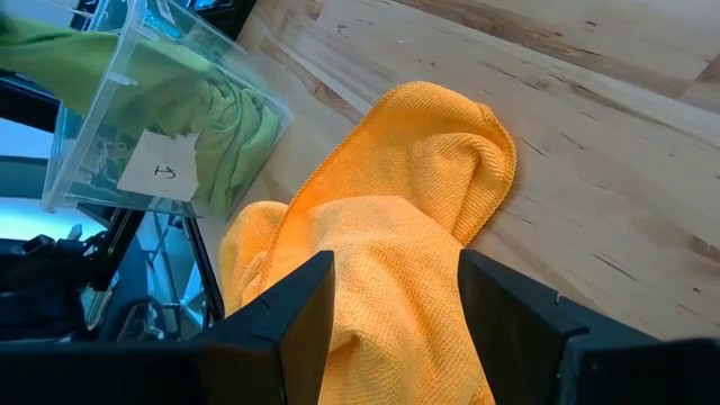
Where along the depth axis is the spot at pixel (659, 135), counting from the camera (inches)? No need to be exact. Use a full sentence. Looking through the camera, the spot at pixel (659, 135) is about 6 inches away.
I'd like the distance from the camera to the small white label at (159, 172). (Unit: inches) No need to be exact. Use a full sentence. The small white label at (159, 172) appears at a camera distance of 13 inches.
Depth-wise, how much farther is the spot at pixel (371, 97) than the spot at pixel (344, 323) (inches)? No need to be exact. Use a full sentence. Along the optical axis, the spot at pixel (371, 97) is offset behind the spot at pixel (344, 323) by 5 inches.
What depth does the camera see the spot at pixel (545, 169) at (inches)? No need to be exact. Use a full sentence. Looking through the camera, the spot at pixel (545, 169) is about 7 inches away.
